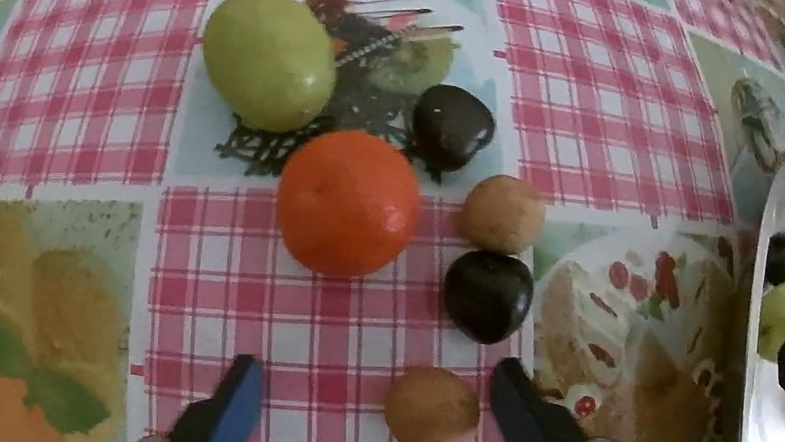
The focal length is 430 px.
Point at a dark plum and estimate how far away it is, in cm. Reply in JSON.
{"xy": [490, 296], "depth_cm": 11.2}
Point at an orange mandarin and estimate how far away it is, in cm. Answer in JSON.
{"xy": [348, 201], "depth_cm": 10.2}
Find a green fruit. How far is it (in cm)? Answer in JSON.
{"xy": [267, 58], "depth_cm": 10.7}
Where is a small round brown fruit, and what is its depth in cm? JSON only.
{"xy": [431, 409], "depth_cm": 10.3}
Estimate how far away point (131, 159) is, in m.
0.131
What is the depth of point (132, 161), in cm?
13.1
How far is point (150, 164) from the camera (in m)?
0.131
